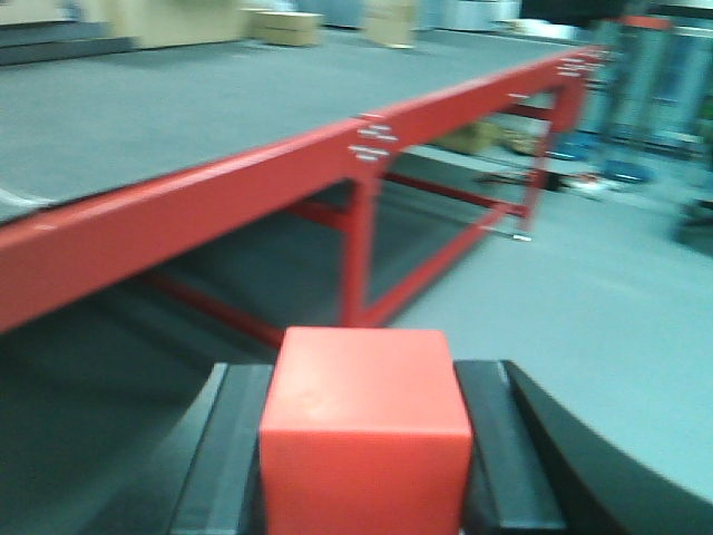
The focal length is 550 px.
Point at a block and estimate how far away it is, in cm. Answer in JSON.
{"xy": [367, 428], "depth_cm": 9.2}
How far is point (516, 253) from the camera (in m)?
2.296
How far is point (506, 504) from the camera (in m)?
0.091
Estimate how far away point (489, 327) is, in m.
1.813
